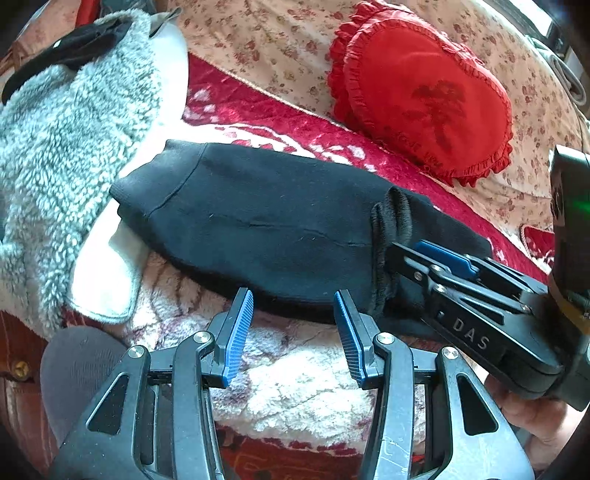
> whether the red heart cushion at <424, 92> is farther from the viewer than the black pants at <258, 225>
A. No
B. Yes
B
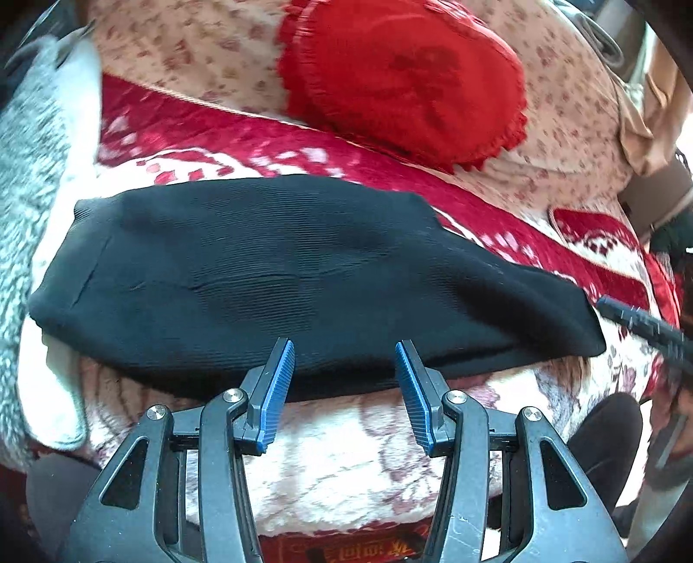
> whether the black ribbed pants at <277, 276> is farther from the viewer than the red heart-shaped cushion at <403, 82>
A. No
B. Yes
A
